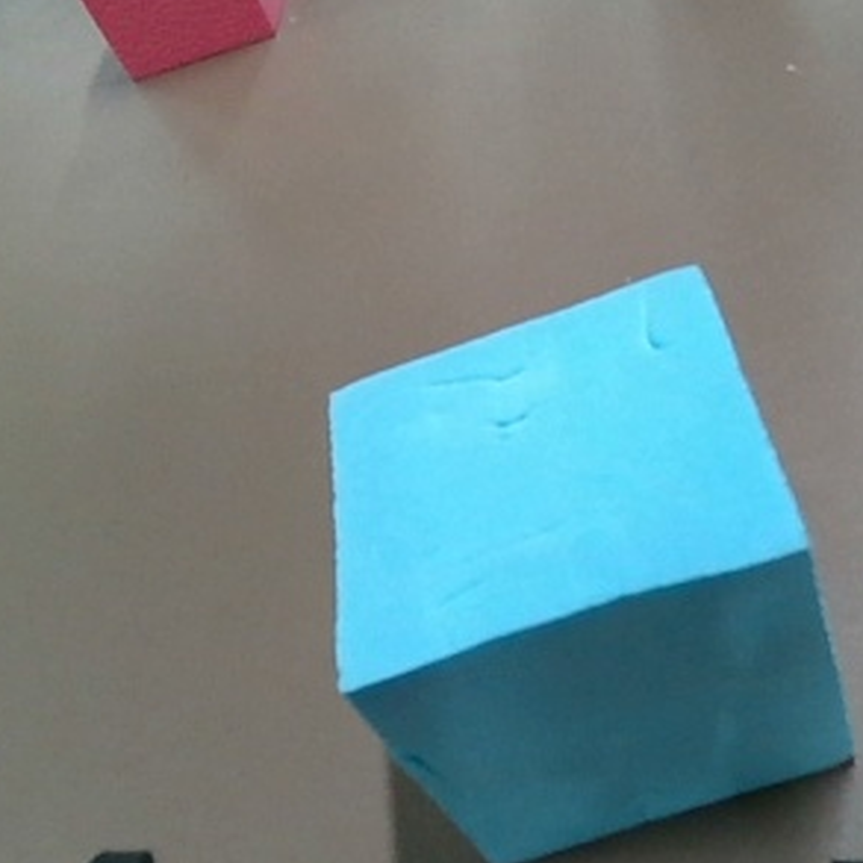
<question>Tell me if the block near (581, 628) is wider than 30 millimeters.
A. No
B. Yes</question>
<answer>B</answer>
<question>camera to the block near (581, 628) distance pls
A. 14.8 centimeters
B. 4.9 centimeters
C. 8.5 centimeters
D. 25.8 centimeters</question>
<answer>A</answer>
